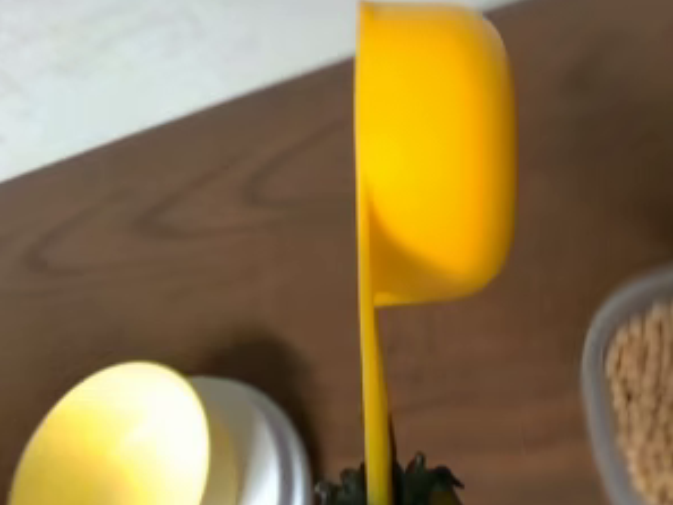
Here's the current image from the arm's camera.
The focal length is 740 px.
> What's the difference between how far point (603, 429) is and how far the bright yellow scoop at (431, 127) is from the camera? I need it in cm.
16.9 centimeters
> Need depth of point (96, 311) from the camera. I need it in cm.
54.1 centimeters
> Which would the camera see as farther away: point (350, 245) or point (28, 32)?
point (28, 32)
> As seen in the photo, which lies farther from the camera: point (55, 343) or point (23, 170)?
point (23, 170)
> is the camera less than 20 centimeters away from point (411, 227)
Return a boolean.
true
